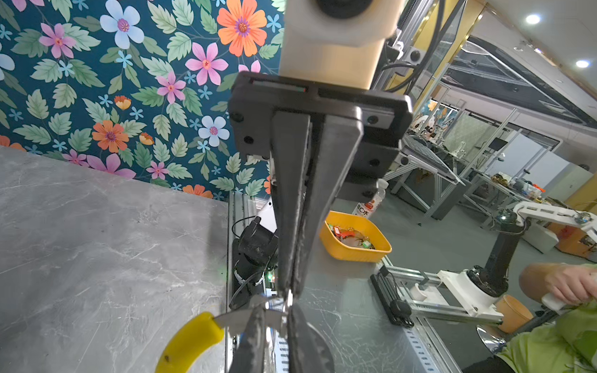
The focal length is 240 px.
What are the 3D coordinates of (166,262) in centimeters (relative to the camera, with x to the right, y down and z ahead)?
(-27.8, 14.9, 48.1)

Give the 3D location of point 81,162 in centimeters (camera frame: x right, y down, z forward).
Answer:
(-62.0, -6.6, 62.9)

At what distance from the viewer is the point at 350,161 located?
128mm

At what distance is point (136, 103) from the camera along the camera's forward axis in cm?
59.4

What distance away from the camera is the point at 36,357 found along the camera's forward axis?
0.287 m

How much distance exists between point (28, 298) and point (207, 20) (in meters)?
0.601

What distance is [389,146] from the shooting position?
15.5 centimetres

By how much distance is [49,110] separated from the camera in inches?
21.66

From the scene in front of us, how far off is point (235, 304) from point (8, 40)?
28.93 inches

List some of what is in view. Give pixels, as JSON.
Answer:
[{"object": "yellow bin", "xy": [355, 240]}]

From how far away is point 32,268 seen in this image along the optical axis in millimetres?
357

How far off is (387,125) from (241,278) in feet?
1.515

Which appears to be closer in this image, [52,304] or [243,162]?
[52,304]

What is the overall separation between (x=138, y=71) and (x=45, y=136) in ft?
1.013

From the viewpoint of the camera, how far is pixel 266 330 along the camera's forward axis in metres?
0.079

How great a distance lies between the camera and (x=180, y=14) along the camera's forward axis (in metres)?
0.526

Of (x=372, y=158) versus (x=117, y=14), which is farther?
(x=117, y=14)

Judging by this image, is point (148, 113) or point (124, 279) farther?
point (148, 113)
